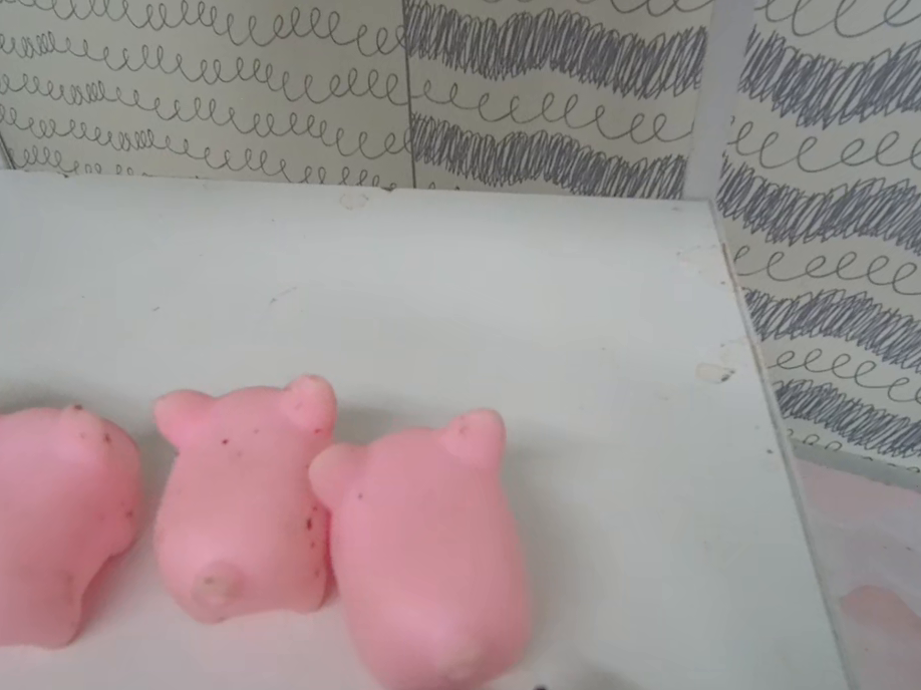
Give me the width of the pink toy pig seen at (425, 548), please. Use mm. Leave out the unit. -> 29
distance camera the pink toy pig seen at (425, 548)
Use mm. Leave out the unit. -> 101
